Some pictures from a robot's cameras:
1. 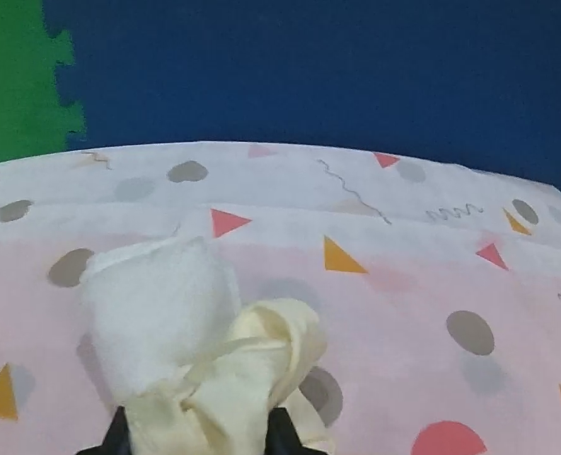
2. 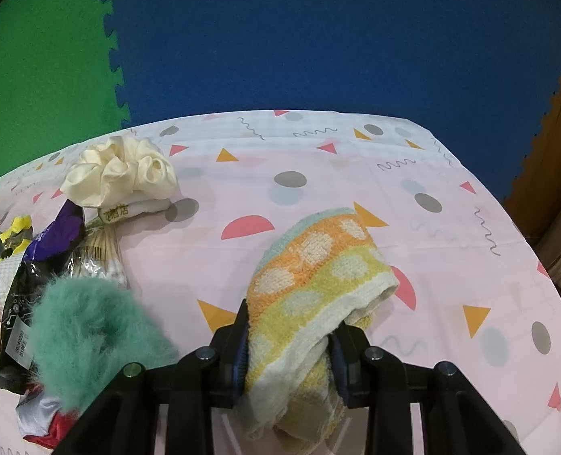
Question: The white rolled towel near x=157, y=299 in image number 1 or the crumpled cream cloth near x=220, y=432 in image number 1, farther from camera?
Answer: The white rolled towel.

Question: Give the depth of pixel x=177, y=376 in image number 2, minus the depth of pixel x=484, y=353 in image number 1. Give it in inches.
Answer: -4.6 inches.

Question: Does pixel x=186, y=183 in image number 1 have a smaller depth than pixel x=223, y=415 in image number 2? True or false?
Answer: False.

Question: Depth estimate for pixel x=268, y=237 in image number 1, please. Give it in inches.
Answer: Approximately 9.2 inches.

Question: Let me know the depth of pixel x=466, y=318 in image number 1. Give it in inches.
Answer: Approximately 7.7 inches.

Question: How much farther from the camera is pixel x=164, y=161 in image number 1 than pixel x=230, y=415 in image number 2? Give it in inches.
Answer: 8.4 inches.

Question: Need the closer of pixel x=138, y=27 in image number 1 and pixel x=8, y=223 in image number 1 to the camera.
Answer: Pixel x=8, y=223 in image number 1.

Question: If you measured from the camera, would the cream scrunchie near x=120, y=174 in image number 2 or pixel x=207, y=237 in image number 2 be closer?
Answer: The cream scrunchie near x=120, y=174 in image number 2.

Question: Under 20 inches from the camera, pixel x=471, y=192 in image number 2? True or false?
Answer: True.

